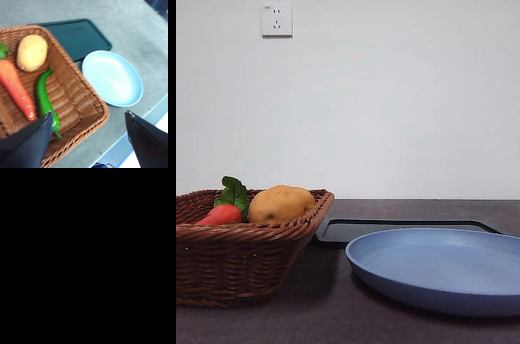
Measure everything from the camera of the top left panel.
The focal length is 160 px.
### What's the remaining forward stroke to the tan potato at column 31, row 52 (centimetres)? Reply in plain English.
Measured along the approach axis, the fingertips are short of the tan potato at column 31, row 52 by 22.1 centimetres.

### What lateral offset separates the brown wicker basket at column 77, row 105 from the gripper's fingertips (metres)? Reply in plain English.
Relative to the jaws, the side-to-side position of the brown wicker basket at column 77, row 105 is 0.029 metres left.

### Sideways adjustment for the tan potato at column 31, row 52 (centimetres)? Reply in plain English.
The sideways correction needed to align the end effector with the tan potato at column 31, row 52 is 12.1 centimetres left.

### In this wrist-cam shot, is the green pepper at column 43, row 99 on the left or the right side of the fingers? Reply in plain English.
From the hand's current position, the green pepper at column 43, row 99 is to the left.

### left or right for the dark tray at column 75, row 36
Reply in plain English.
Compared with the jaws, the dark tray at column 75, row 36 is off to the left.

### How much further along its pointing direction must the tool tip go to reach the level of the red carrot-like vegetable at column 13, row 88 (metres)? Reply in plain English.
The remaining forward travel before the fingers are even with the red carrot-like vegetable at column 13, row 88 is 0.163 metres.

